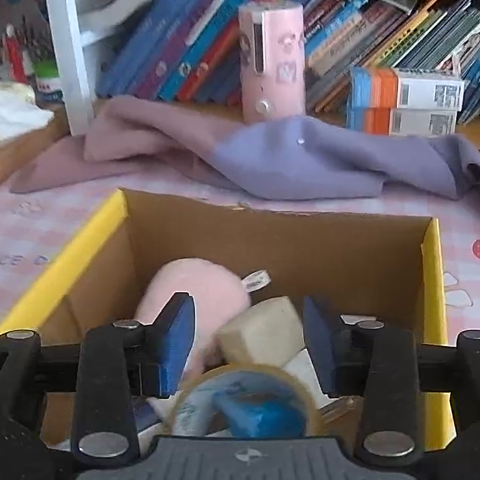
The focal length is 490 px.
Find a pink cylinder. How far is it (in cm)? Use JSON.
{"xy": [272, 62], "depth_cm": 59.1}
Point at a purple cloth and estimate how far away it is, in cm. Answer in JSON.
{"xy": [295, 159], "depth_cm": 54.9}
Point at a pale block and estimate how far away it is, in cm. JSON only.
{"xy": [262, 328], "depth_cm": 32.2}
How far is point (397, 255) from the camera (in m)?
0.333
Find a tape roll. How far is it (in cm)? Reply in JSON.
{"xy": [243, 380], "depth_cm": 28.6}
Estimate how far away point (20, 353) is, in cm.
8.0
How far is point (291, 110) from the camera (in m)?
0.628
